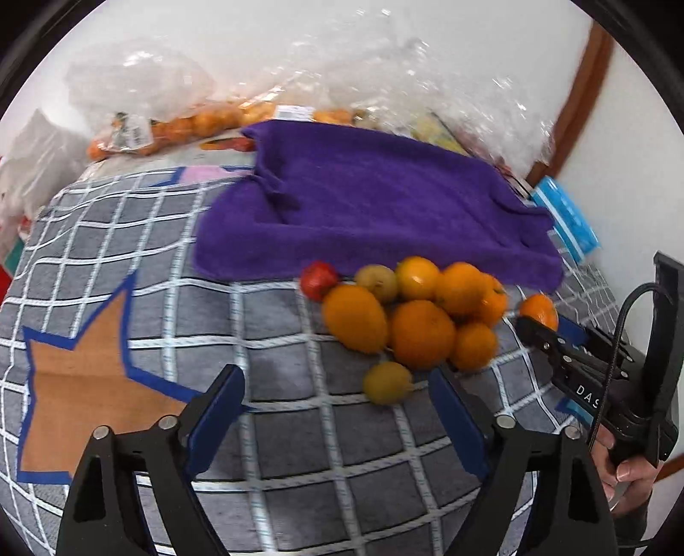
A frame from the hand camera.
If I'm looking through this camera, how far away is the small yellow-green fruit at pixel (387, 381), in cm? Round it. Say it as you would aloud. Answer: Thirteen centimetres.
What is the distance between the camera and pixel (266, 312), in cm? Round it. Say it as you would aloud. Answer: Fifteen centimetres.
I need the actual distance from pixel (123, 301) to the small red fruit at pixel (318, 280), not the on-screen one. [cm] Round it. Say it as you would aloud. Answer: Thirteen centimetres.
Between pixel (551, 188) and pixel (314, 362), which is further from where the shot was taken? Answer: Pixel (551, 188).
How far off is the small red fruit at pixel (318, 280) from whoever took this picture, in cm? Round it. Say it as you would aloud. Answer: Fifteen centimetres.
